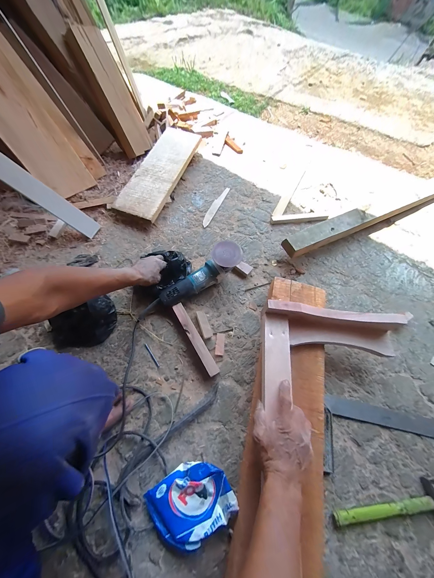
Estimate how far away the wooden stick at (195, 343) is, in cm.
57.0
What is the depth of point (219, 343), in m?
0.578
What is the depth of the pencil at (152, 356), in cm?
56.5
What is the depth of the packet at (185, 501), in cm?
41.8
